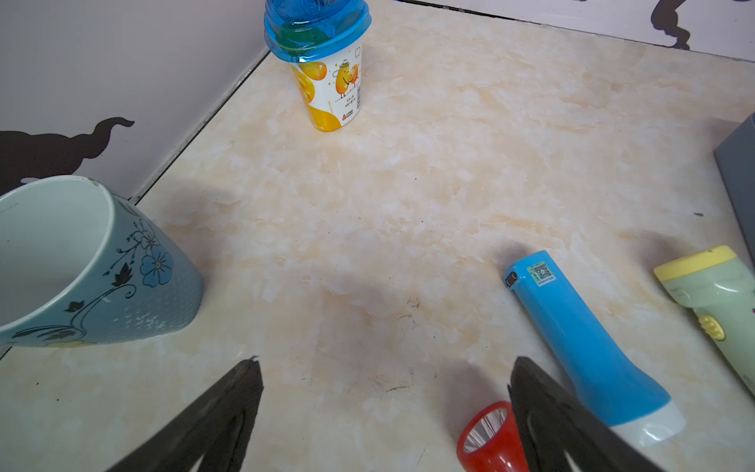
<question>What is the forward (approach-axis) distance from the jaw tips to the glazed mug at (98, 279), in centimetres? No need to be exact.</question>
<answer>4</answer>
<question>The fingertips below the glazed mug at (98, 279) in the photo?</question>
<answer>yes</answer>
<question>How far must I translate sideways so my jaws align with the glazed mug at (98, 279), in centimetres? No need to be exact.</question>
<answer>left 14</answer>
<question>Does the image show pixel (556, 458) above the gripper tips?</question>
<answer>no</answer>
